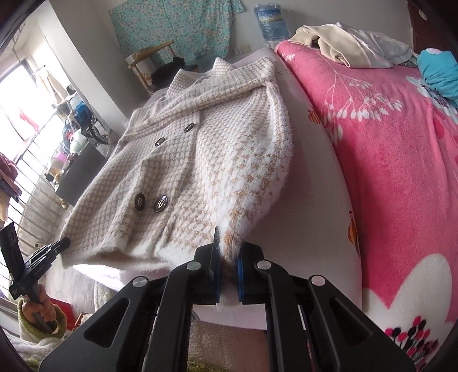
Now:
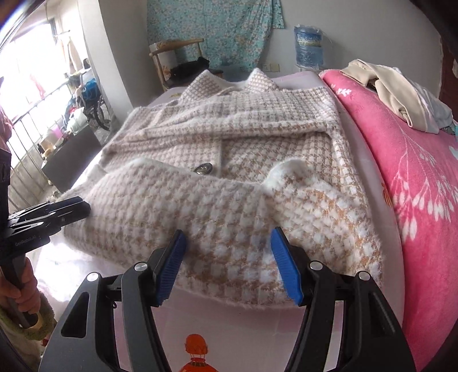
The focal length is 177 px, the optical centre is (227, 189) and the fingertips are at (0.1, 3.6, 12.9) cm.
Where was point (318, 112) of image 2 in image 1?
[260, 75]
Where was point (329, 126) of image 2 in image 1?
[261, 80]
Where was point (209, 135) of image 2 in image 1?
[190, 109]
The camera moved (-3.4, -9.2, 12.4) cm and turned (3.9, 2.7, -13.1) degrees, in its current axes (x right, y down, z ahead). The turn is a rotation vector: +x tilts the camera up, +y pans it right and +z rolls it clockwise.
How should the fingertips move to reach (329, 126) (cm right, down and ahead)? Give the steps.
Same point in image 1: (261, 80)
Lens distortion: significant, but it mostly cancels in the depth
Without the rotation = (261, 80) rotated by (-3.9, -2.7, 13.1) degrees = (273, 106)
Parallax in x = 273 − 329 = -56 px
Pixels from centre = 273 − 227 = 46 px
Depth = (focal length × move right − pixels from centre × move ahead) ÷ parallax = (177 × (-3.4) − 46 × 12.4) ÷ (-56) = (-601.8 − 570.4) ÷ (-56) = -1172.2 ÷ (-56) = 20.9 cm
Right of the camera ≈ 14.4 cm
Down from the camera ≈ -9.0 cm
Offset = (right, down, depth) − fingertips = (14.4, -9.0, 20.9) − (0.1, 3.6, 12.9) = (14.3, -12.6, 8.0) cm
Would the fingertips close on that exact spot? no
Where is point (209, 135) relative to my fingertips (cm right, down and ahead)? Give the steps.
Same point in image 1: (190, 109)
Lens distortion: too large to triangulate
Depth by eye ≈ 24.4 cm
Right of the camera ≈ -2.6 cm
Down from the camera ≈ -7.8 cm
Offset = (right, down, depth) − fingertips = (-2.6, -7.8, 24.4) − (0.1, 3.6, 12.9) = (-2.7, -11.4, 11.5) cm
Would the fingertips close on that exact spot? no
